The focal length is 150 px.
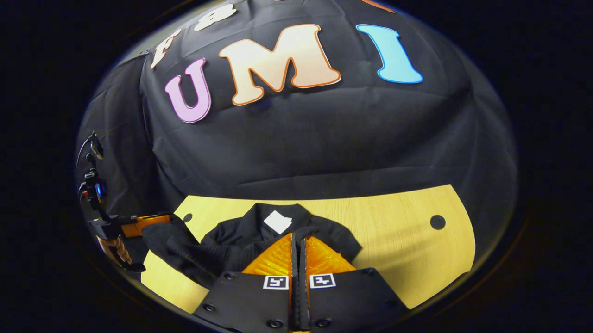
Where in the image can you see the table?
(407,249)

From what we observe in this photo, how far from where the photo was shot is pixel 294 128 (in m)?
0.47

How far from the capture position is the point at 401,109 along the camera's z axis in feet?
1.14

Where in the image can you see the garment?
(231, 245)

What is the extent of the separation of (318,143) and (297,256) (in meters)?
0.46

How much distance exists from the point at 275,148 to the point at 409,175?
576 millimetres

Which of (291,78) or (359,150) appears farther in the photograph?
(359,150)

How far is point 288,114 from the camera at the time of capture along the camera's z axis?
0.44 m

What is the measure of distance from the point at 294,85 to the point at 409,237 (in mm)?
550

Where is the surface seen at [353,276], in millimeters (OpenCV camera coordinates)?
(33, 60, 63)

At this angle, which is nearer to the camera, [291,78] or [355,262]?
[355,262]

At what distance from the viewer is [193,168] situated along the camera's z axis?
0.69m

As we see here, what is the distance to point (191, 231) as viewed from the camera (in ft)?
1.38

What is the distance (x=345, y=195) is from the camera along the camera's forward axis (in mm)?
639

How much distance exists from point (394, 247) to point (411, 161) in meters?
0.43

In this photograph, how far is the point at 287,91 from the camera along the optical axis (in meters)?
0.39

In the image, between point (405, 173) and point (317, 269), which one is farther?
point (405, 173)

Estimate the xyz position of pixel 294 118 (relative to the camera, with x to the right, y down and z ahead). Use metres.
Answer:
(0.006, -0.226, 0.450)

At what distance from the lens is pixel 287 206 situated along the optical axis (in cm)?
42.2
